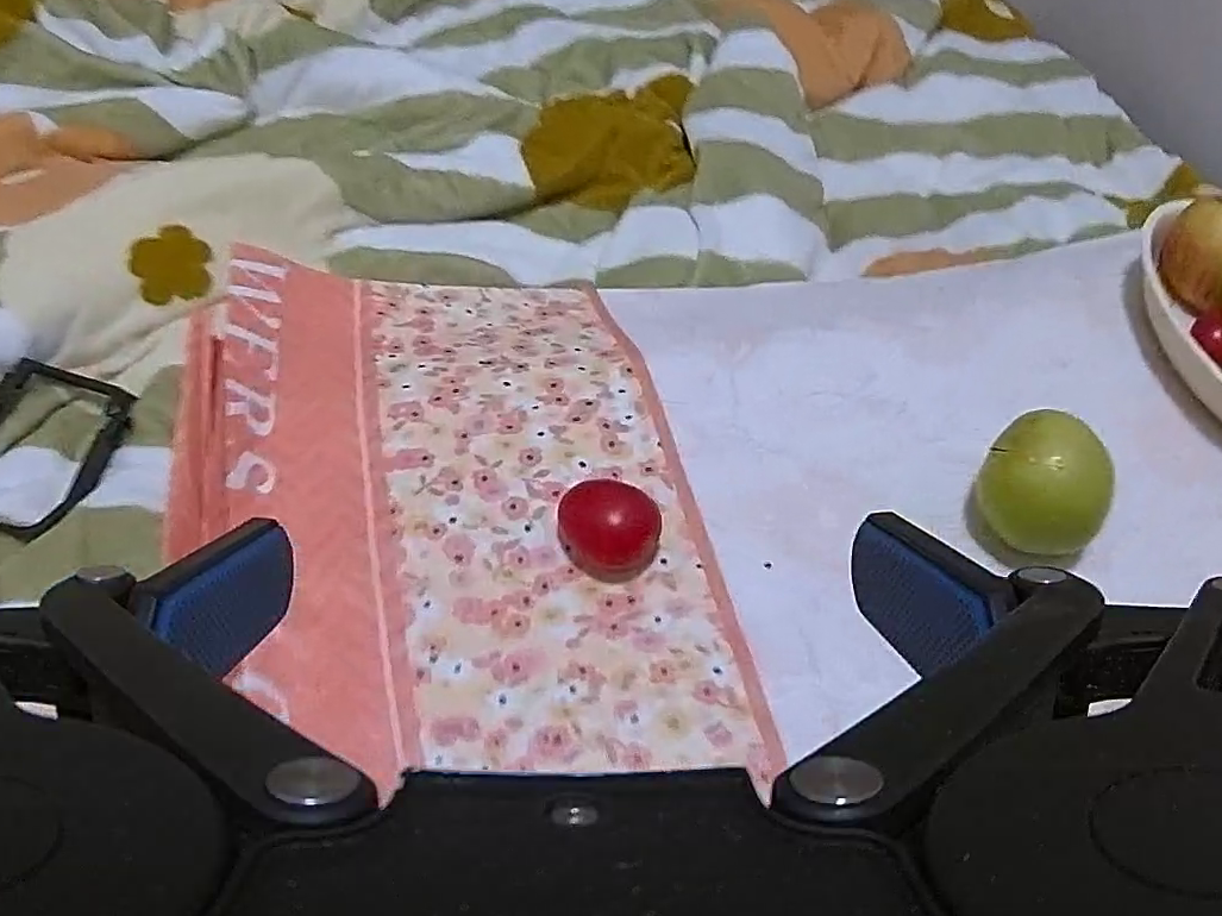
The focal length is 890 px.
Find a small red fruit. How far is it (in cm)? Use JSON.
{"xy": [606, 526], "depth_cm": 28.6}
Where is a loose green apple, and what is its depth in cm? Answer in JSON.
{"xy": [1044, 484], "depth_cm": 28.1}
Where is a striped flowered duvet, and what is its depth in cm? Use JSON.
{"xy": [457, 89], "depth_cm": 80.0}
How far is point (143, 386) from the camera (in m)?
0.581
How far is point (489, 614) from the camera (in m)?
0.280
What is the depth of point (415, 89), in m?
0.800
